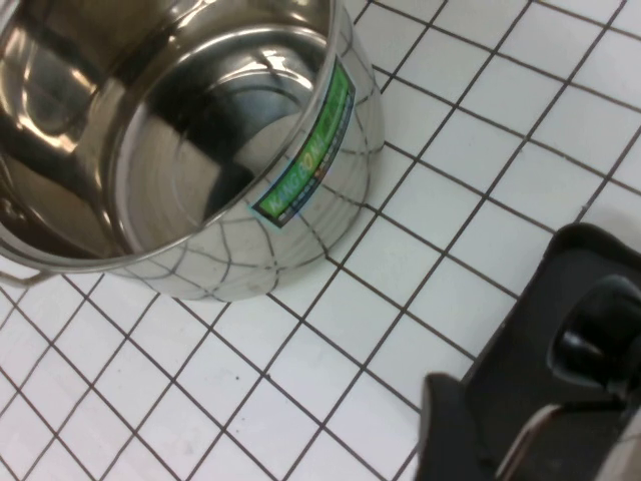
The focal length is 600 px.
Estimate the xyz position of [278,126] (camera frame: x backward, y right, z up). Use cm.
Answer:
(-42.1, -2.5, 9.1)

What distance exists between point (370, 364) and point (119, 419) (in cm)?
17.5

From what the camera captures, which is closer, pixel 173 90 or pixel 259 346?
pixel 259 346

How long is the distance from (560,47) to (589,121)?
54 millimetres

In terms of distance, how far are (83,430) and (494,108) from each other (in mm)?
340

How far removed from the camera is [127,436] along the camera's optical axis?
1.295ft

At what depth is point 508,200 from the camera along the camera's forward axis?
1.157 ft

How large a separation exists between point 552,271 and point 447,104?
128 millimetres

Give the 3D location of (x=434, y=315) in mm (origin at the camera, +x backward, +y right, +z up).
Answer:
(-347, 69, -34)

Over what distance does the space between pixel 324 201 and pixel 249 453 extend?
15.7 cm

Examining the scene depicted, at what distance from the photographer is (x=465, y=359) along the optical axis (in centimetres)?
33.4

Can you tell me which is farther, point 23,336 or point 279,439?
point 23,336

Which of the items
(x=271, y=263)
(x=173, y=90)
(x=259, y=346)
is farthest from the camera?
(x=173, y=90)

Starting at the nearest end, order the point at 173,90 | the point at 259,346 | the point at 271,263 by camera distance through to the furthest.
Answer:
the point at 271,263
the point at 259,346
the point at 173,90

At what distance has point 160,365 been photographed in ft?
1.320

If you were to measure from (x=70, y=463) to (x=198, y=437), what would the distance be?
0.320 ft

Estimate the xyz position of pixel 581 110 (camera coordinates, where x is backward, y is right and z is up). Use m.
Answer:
(-0.353, 0.155, 0.085)

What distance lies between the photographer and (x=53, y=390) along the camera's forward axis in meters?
0.428

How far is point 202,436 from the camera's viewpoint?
37.6 cm

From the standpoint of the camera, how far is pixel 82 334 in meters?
0.434

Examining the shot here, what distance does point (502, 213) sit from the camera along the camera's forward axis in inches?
13.84

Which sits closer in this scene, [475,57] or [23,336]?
[475,57]

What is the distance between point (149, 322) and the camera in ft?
1.365
